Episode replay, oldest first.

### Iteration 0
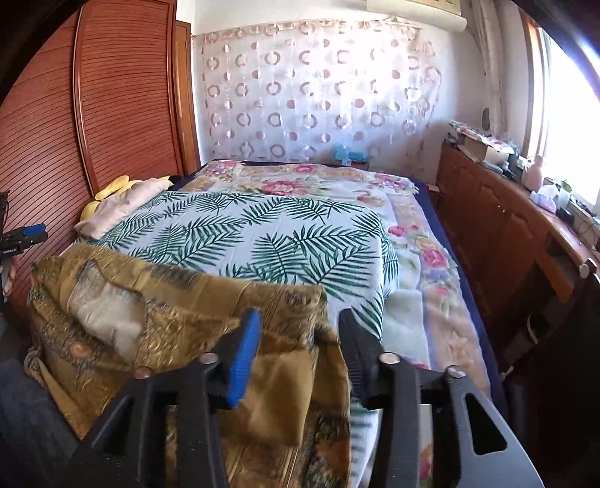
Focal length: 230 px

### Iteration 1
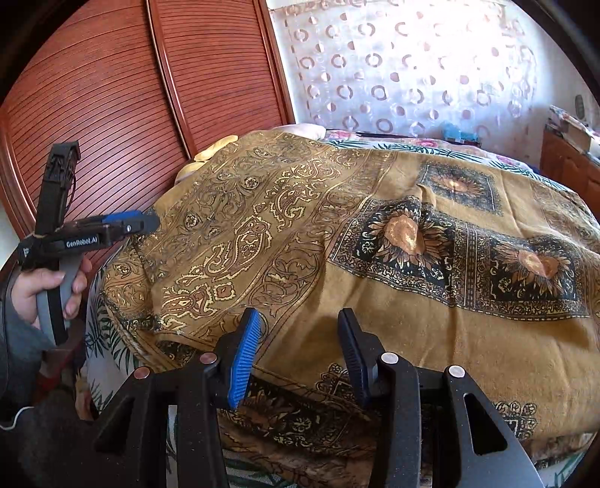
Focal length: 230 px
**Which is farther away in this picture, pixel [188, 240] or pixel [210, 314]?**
pixel [188, 240]

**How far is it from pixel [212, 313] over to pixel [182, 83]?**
roughly 91.2 centimeters

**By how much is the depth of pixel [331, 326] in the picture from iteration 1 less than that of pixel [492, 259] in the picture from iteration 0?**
83.6 centimeters

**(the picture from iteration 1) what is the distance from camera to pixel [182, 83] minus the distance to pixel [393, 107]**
roughly -92.0 centimeters

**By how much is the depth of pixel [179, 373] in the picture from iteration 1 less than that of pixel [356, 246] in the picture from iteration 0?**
24.9 centimeters

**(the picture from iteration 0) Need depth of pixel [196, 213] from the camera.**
roughly 41.3 centimeters

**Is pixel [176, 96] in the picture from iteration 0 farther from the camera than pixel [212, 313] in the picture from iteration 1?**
yes

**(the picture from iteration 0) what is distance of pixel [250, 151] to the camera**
roughly 205.9 centimeters

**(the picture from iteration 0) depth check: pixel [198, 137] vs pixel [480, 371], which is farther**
pixel [198, 137]

